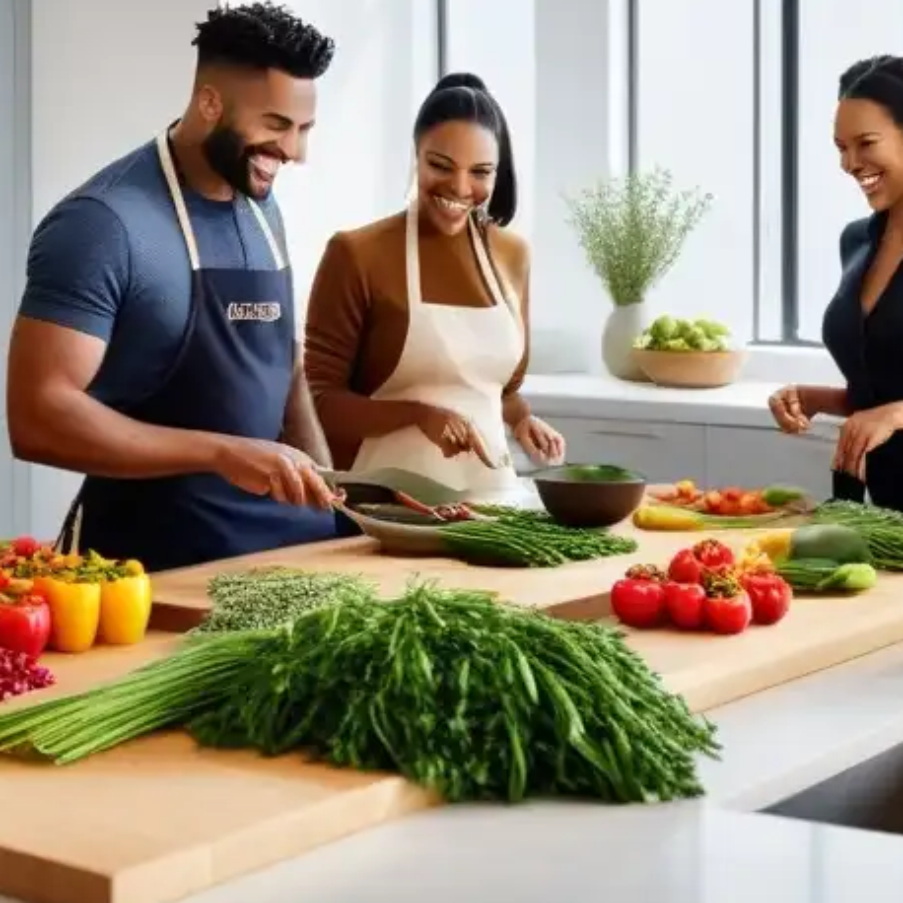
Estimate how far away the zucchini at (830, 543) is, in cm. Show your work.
Edge pixels: (791, 539), (869, 547)
Actual size ≈ 11.5 cm
Apparent size = √((869 − 791)² + (547 − 539)²) = 78 px
Focal length ≈ 1960 px
Distance from the camera = focal length × actual size / apparent size = 1960 × 11.5 / 78 = 289.0 cm
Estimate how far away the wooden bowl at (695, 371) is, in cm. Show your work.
Edge pixels: (636, 368), (741, 368)
Actual size ≈ 32.1 cm
Apparent size = 741 − 636 = 105 px
Distance from the camera = focal length × actual size / apparent size = 1960 × 32.1 / 105 = 599.2 cm
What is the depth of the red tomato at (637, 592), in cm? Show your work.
Edge pixels: (637, 565), (637, 629)
Actual size ≈ 8.1 cm
Apparent size = 629 − 565 = 64 px
Distance from the camera = focal length × actual size / apparent size = 1960 × 8.1 / 64 = 248.1 cm
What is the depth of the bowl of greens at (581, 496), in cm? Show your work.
Edge pixels: (531, 479), (645, 481)
Actual size ≈ 18.6 cm
Apparent size = √((645 − 531)² + (481 − 479)²) = 114 px
Distance from the camera = focal length × actual size / apparent size = 1960 × 18.6 / 114 = 319.8 cm
